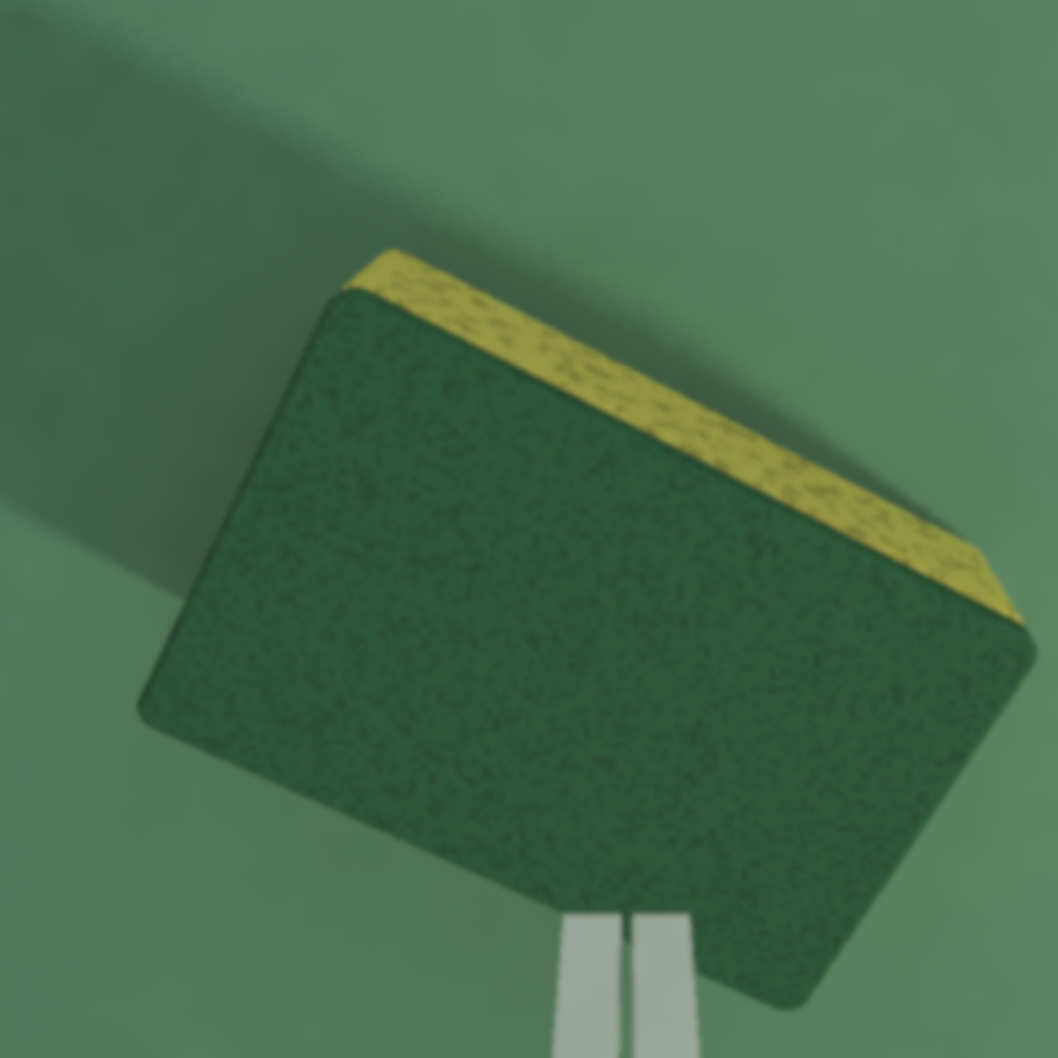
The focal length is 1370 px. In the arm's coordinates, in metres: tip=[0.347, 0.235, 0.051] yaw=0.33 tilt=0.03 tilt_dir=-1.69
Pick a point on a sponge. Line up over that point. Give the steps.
Sponge: at (585, 635)
Going straight down, the gripper lands at: (636, 644)
Gap right in the image ≈ -0.007 m
Gap up in the image ≈ 0.001 m
Image right, in the arm's axes = (cos(yaw), sin(yaw)) = (cos(0.33), sin(0.33)) = (0.946, 0.324)
Image up, in the arm's axes = (-sin(yaw), cos(yaw)) = (-0.324, 0.946)
Move = gap right * image right + gap up * image up = -0.007 * (0.946, 0.324) + 0.001 * (-0.324, 0.946) = (-0.007, -0.001) m
New position = tip + move = (0.347, 0.235) + (-0.007, -0.001) = (0.340, 0.234) m
Distance to move = sqrt((-0.007)^2 + (-0.001)^2) = 0.007 m
Already lined up (within 0.02 m)? 0.007 < 0.02, so yes
